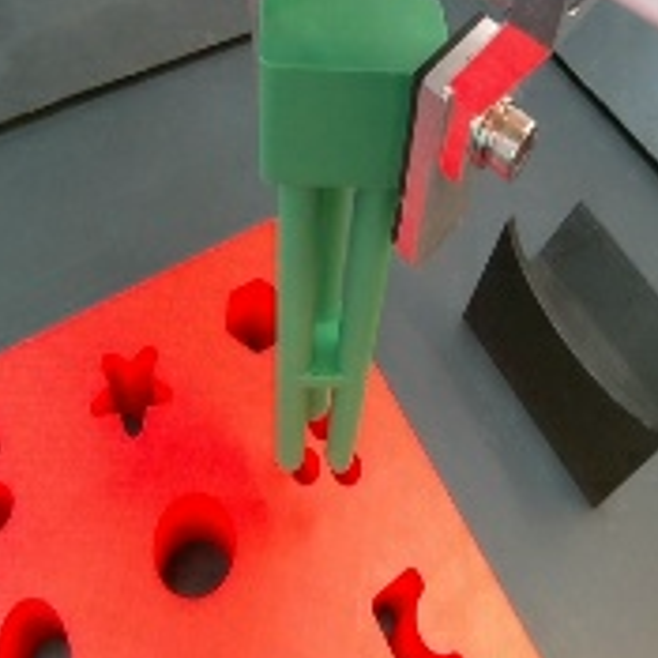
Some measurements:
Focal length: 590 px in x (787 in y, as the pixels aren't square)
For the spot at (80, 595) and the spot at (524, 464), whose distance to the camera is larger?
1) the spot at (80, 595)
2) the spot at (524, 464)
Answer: 2
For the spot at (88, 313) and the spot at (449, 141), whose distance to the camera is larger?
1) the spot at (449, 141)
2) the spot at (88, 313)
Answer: 2
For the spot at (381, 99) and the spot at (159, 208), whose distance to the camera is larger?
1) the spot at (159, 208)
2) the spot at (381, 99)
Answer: 1
